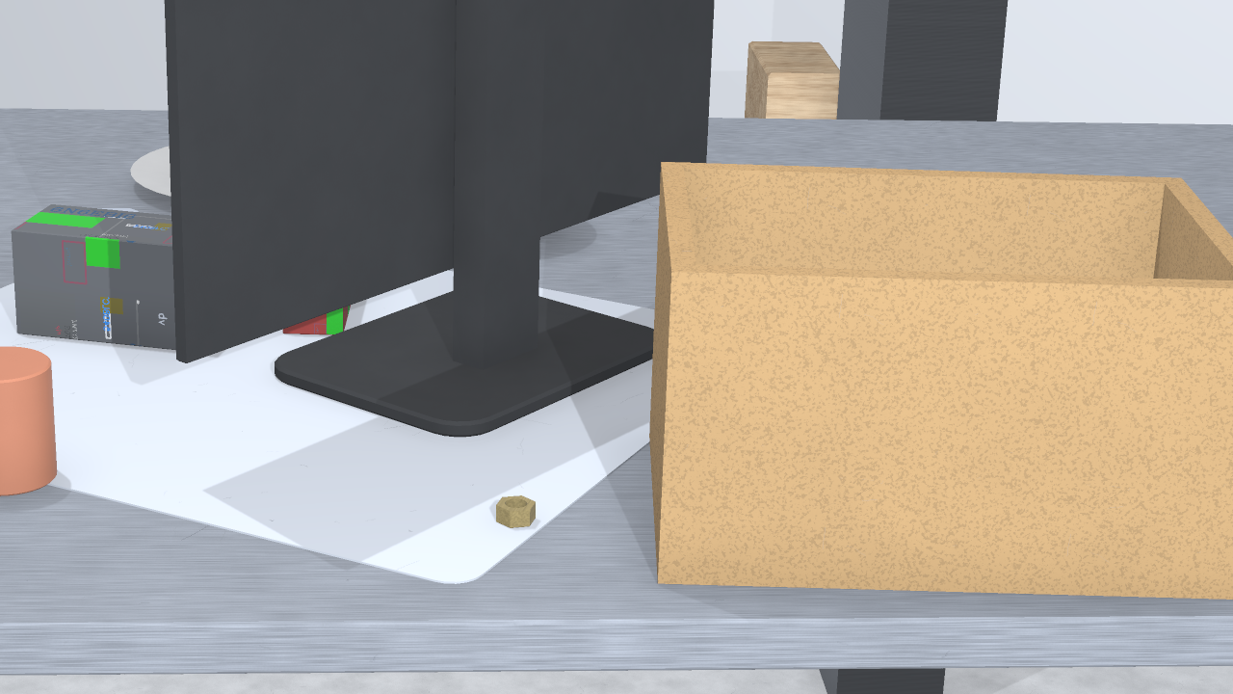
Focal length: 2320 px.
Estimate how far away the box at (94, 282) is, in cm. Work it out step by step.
Physical size ≈ 8.8 cm
Opposite edges: (89, 340), (101, 209)
Apparent size = √((101 − 89)² + (340 − 209)²) = 132 px
Distance from the camera = focal length × physical size / apparent size = 2320 × 8.8 / 132 = 154.7 cm
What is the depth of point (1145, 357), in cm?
115.9
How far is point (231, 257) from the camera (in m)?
1.29
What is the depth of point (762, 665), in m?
1.18
